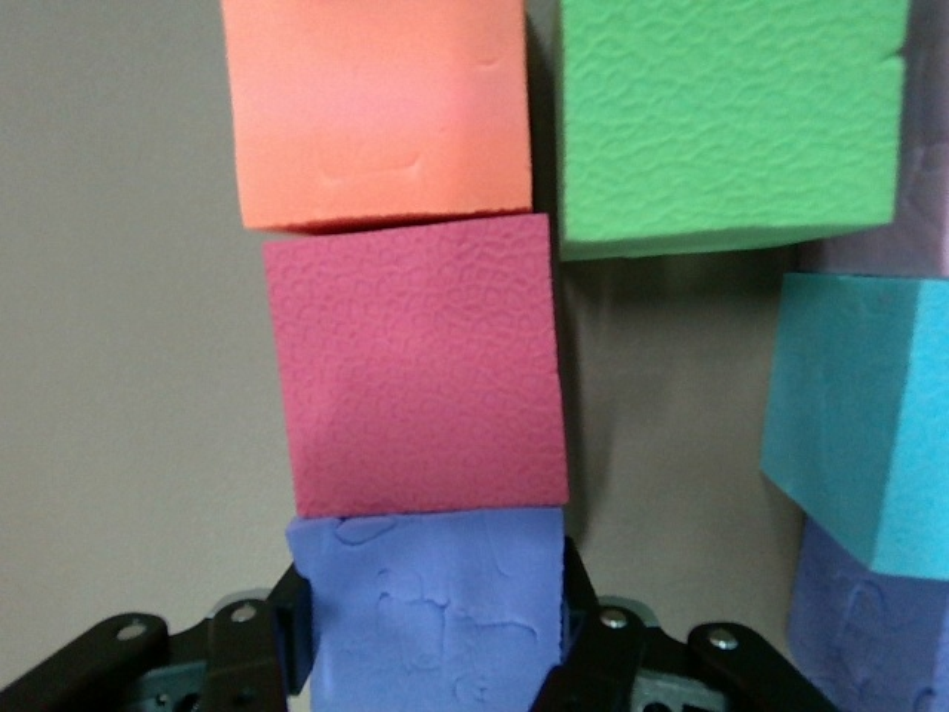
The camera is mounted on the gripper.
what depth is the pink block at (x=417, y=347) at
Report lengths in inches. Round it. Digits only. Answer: 4
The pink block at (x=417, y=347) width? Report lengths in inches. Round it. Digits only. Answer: 2
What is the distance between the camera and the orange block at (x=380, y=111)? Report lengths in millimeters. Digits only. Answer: 110
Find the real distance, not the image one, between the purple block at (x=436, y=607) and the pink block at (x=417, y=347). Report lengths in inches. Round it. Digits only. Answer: 2
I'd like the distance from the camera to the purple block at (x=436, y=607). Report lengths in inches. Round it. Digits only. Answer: 5
